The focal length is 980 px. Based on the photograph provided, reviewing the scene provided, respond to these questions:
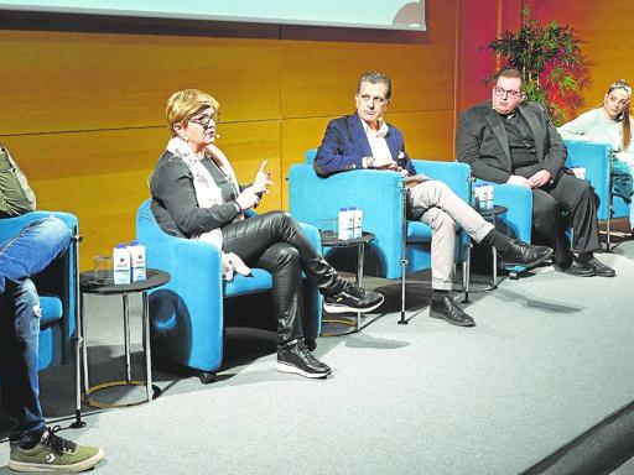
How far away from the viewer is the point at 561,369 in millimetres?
4168

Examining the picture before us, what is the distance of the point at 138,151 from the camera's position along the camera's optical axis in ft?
18.6

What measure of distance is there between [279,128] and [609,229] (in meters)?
2.81

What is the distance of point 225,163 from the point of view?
431 centimetres

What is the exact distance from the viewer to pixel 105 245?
18.4 ft

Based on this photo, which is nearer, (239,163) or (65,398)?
(65,398)

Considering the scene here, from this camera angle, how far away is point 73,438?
10.8ft

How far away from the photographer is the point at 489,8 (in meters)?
8.51

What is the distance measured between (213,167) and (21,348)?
145cm

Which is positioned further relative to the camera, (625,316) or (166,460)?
(625,316)

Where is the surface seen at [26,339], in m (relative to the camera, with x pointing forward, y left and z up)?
(3.02, 0.91, -0.32)

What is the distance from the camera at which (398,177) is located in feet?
16.1

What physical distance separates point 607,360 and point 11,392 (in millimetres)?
2552

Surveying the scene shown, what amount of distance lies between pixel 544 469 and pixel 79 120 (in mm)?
3312

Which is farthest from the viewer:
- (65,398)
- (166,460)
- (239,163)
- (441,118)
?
(441,118)

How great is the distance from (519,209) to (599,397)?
7.08ft

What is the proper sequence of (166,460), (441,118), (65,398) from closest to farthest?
(166,460) → (65,398) → (441,118)

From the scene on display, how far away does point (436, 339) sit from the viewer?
463 centimetres

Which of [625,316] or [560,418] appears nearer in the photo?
[560,418]

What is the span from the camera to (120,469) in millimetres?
3049

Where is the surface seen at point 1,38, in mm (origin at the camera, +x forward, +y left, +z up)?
(4902, 1596, 1007)

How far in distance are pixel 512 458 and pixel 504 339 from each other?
1.49 metres

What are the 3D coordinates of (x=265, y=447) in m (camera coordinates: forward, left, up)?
(3.24, 0.17, -0.70)
